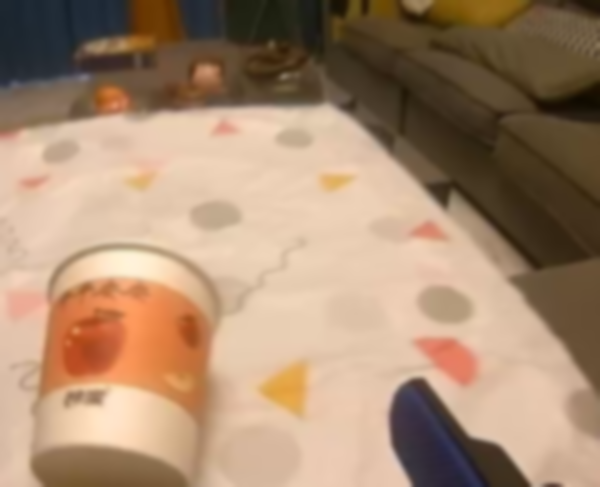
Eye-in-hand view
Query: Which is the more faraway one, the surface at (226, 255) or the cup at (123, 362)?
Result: The surface at (226, 255) is further.
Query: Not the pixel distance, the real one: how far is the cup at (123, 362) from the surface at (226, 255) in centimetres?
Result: Best guess: 15.0 cm.
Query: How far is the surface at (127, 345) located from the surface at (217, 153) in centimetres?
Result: About 27.2 cm apart.
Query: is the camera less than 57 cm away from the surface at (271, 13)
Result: no
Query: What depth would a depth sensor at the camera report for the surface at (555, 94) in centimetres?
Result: Somewhere near 142.9 cm.
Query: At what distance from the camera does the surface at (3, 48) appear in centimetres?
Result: Approximately 254.6 cm.
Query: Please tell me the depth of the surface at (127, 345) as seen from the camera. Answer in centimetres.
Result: 15.6 cm or so.
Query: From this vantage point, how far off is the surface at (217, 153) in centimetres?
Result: 40.8 cm.
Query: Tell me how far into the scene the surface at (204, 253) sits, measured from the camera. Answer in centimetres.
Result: It's about 29.9 cm away.
